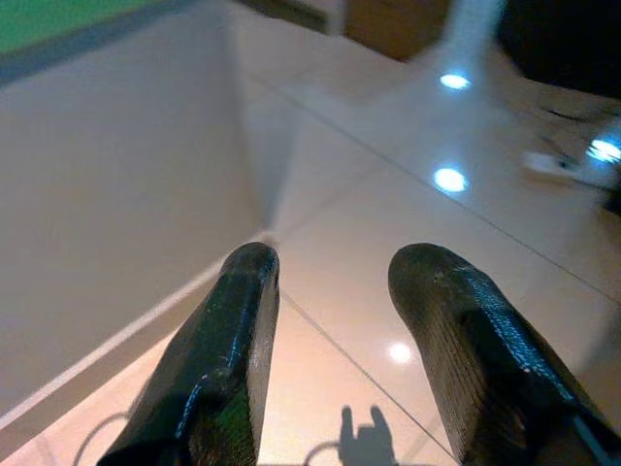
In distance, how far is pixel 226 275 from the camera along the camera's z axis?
0.258 feet

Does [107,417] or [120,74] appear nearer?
[120,74]

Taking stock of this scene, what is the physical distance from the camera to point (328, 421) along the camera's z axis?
0.75 metres

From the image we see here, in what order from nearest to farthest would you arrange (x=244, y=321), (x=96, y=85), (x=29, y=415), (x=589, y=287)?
1. (x=244, y=321)
2. (x=96, y=85)
3. (x=29, y=415)
4. (x=589, y=287)

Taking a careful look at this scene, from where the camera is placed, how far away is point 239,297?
70 mm

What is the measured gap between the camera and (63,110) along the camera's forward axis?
0.45 m

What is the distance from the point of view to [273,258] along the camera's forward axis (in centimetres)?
9.0

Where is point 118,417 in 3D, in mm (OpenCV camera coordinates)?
(-369, 369, 765)

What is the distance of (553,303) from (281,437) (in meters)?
0.65

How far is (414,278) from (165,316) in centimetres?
81.9

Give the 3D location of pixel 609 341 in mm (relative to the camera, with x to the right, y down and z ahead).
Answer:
(636, 236, 822)

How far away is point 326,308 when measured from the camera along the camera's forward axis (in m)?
0.87

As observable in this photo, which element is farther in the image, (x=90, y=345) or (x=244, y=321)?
(x=90, y=345)

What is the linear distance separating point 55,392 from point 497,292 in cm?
87.7

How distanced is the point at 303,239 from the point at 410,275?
0.88 m

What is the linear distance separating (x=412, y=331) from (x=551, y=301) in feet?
3.08

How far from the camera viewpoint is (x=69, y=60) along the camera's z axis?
1.397ft

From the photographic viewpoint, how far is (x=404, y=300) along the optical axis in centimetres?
9.6

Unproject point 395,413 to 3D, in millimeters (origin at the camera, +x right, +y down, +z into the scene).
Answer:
(169, 356, 757)

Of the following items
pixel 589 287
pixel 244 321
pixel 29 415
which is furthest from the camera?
pixel 589 287

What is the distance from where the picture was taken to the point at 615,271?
35.59 inches

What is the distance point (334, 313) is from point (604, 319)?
58.4 cm

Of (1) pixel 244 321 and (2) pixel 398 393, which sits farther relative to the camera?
(2) pixel 398 393
